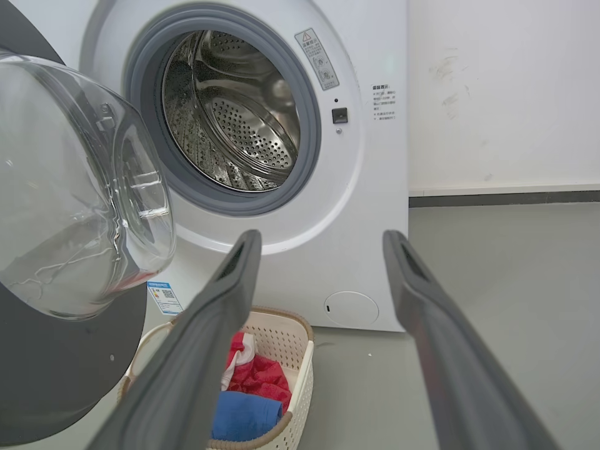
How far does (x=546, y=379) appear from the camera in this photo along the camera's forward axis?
533mm

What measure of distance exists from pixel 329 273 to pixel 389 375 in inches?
9.32

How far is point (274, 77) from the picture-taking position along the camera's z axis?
31.71 inches

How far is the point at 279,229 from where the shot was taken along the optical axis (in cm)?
59.1

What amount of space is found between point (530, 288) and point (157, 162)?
842 mm

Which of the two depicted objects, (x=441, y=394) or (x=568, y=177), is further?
(x=568, y=177)

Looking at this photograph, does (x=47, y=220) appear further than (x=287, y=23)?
No

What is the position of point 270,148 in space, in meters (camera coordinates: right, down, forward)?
(-0.086, -0.222, 0.898)

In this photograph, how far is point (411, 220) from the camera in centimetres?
106.1

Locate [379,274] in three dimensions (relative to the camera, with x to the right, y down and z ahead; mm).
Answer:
(149, 93, 574)

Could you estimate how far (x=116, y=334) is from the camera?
1.176ft

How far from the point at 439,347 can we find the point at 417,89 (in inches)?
39.52

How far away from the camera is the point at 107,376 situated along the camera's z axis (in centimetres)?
32.7

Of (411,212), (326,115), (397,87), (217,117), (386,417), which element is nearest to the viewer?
(397,87)

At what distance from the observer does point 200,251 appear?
65.3cm

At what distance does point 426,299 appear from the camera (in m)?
0.080

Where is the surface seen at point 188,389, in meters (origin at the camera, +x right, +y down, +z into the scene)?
(-0.023, 0.033, 0.064)

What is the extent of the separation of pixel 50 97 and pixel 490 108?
1031mm

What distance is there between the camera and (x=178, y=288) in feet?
2.438

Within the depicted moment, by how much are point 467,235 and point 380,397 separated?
58.9 cm

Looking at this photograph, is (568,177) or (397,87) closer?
(397,87)

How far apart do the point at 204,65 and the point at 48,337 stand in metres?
0.735

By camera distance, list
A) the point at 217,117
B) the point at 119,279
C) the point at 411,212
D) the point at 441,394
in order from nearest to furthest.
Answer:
1. the point at 441,394
2. the point at 119,279
3. the point at 217,117
4. the point at 411,212
